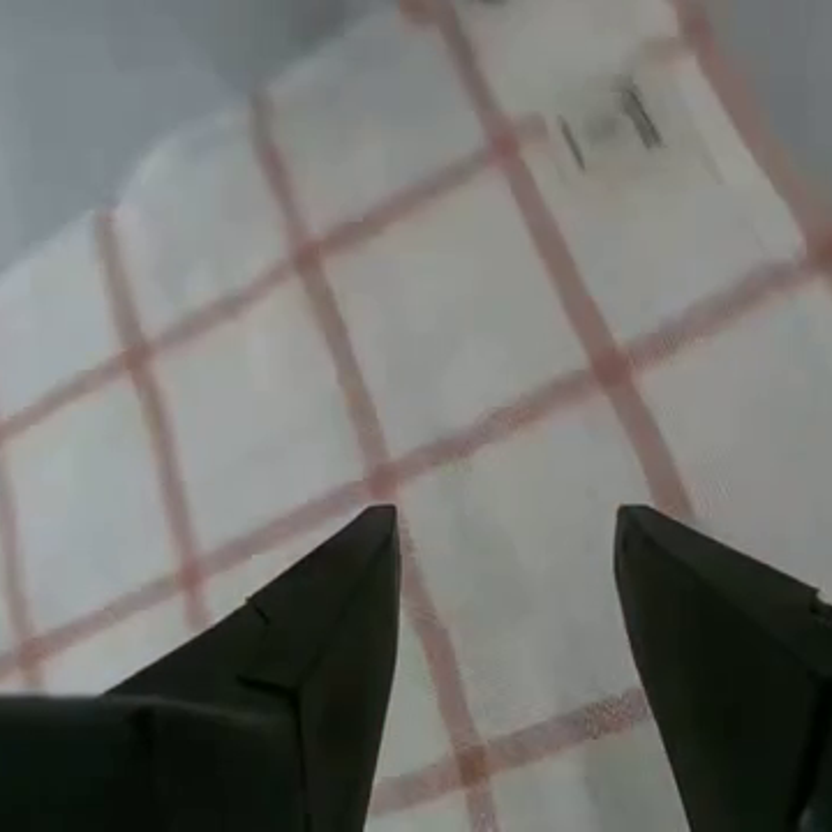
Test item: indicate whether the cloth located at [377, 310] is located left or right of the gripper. To line up with the cloth, the gripper must shift left.
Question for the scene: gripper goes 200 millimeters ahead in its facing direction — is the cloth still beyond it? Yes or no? No.
